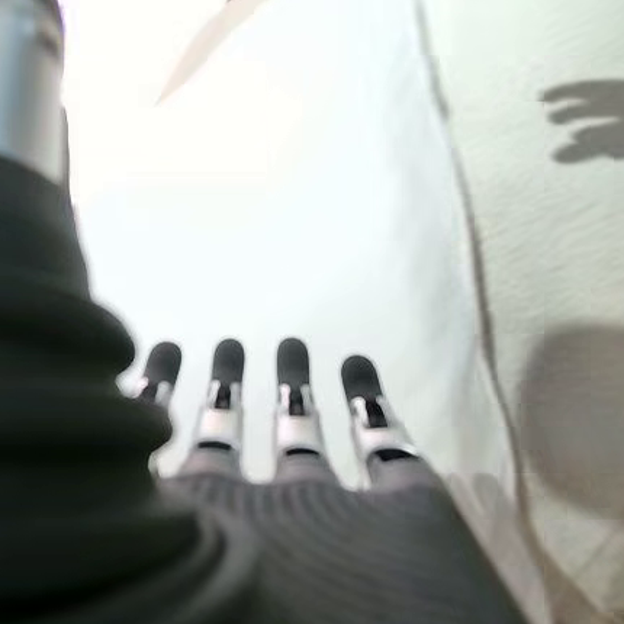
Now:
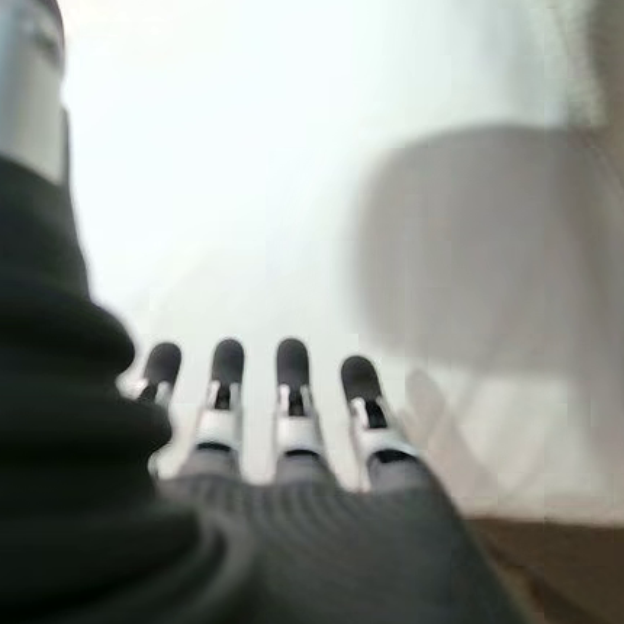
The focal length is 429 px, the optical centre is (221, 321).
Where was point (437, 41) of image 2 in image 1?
[405, 278]
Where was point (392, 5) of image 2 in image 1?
[379, 238]
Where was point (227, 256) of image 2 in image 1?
hidden
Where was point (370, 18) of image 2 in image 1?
[361, 243]
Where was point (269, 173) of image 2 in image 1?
[266, 335]
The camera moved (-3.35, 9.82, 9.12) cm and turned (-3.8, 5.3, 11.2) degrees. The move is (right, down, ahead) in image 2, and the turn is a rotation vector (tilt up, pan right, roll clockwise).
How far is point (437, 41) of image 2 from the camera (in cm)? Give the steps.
In image 1: (405, 278)
Lens distortion: small
With the camera's turn undone = (405, 278) rotated by (3.8, -5.3, -11.2) degrees = (348, 221)
Shift in y = 221 - 41 = 180 px
Pixels from centre = 221 - 321 = -100 px
Depth = (focal length * move down - pixels from centre * move ahead) / shift = (429 * 9.82 - (-100) * 9.12) / 180 = (4212.78 - (-912)) / 180 = 5124.78 / 180 = 28.5 cm
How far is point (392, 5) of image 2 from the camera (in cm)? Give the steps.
In image 1: (379, 238)
Lens distortion: too large to triangulate
Estimated depth ~ 29.2 cm
